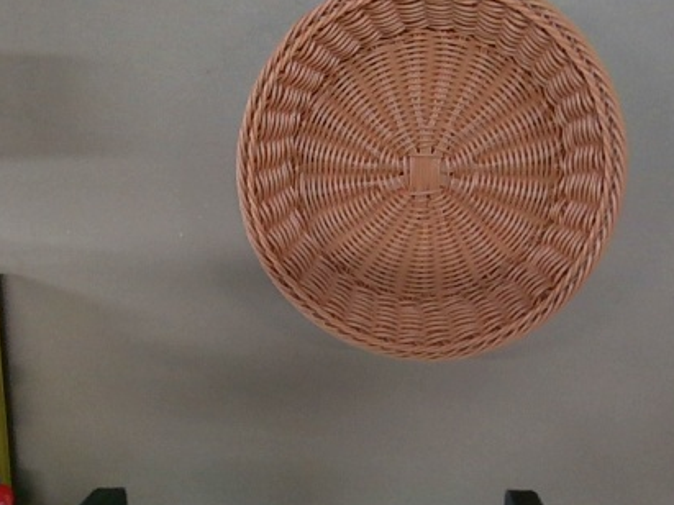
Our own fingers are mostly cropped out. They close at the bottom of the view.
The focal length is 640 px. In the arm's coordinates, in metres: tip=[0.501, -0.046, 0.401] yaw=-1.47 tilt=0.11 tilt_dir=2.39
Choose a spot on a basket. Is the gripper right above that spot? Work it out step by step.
Basket: at (432, 164)
Going straight down, the gripper lands at: (389, 248)
Offset right in the picture: about 0.035 m
Offset up in the picture: about 0.071 m
Picture right, in the arm's axes = (cos(yaw), sin(yaw)) = (cos(-1.47), sin(-1.47)) = (0.101, -0.995)
Picture up, in the arm's axes = (-sin(yaw), cos(yaw)) = (0.995, 0.101)
Move = offset right * picture right + offset up * picture up = 0.035 * (0.101, -0.995) + 0.071 * (0.995, 0.101) = (0.074, -0.028) m
New position = tip + move = (0.501, -0.046) + (0.074, -0.028) = (0.575, -0.074) m
Length of the move = sqrt(0.074^2 + (-0.028)^2) = 0.079 m
Lined up (within 0.02 m)? 0.079 >= 0.02, so no
